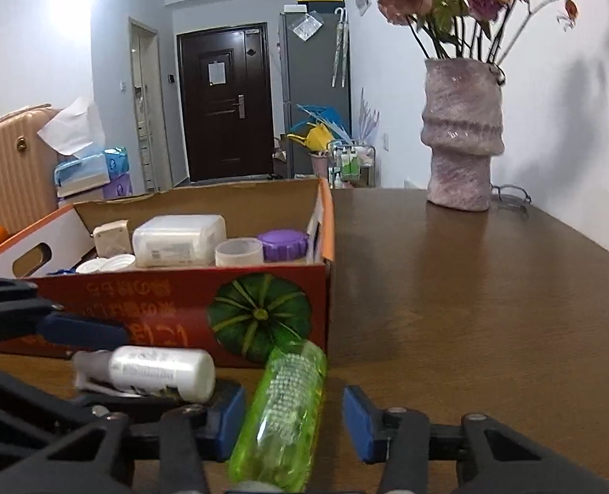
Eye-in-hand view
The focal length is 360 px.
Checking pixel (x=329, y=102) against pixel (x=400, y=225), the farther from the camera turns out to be pixel (x=329, y=102).
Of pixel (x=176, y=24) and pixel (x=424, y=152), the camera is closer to pixel (x=424, y=152).
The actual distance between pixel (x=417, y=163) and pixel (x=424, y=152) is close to 0.3 ft.
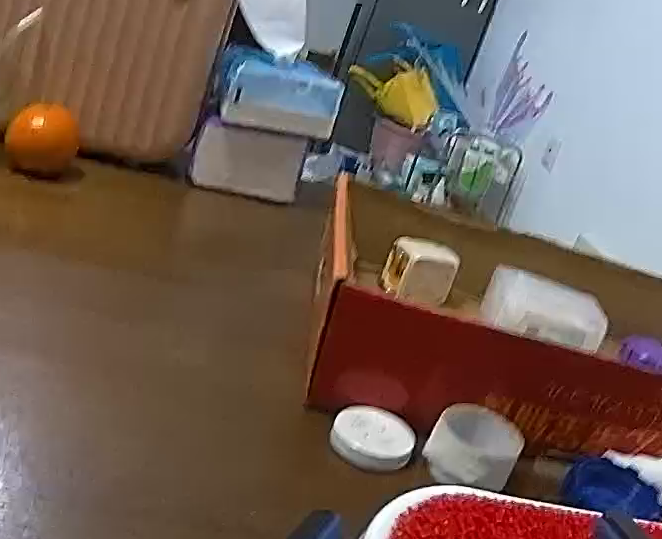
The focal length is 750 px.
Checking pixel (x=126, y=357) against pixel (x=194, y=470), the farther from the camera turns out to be pixel (x=126, y=357).
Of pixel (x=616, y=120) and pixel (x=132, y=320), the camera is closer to pixel (x=132, y=320).
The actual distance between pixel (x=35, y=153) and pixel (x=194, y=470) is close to 1.2 ft.
